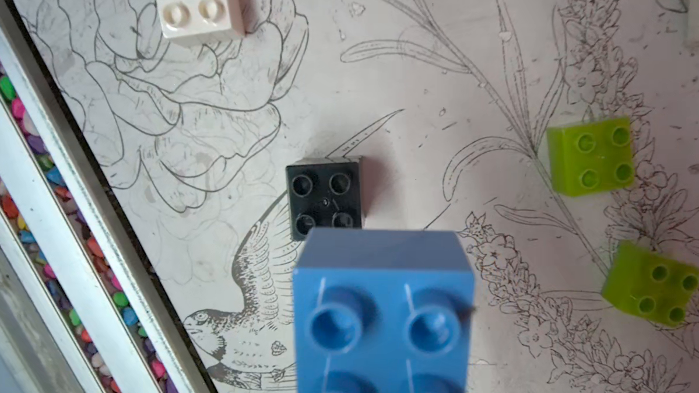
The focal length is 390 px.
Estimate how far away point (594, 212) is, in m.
0.211
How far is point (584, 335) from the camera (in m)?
0.221
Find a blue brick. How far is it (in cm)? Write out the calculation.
Pixel: (382, 286)
Opposite edges: (298, 391), (463, 391)
Size in pixels = 463 - 298 = 165 px
Actual size ≈ 3.0 cm
Depth = focal length * actual size / size in pixels = 390 * 3.0 / 165 = 7.1 cm
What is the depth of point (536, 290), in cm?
21.7
